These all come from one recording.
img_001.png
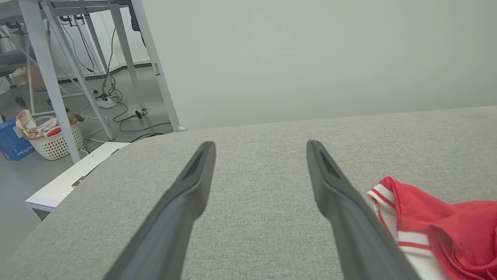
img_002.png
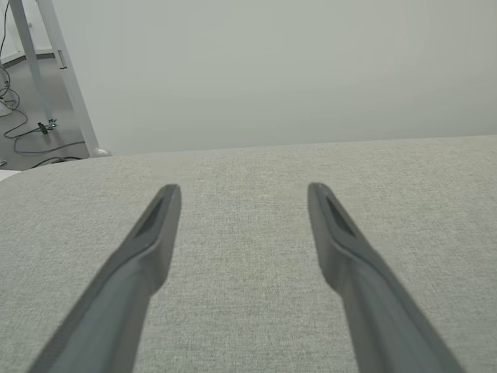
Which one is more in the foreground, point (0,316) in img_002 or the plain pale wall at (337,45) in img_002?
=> point (0,316) in img_002
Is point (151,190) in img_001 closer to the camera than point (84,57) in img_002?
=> yes
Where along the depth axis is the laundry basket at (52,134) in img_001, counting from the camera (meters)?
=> ~1.26 m
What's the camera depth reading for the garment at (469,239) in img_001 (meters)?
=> ~0.17 m
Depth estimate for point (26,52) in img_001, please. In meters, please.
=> ~1.93 m
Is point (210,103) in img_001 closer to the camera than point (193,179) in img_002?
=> no
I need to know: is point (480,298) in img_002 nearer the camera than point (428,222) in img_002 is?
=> yes
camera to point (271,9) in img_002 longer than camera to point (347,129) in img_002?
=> no
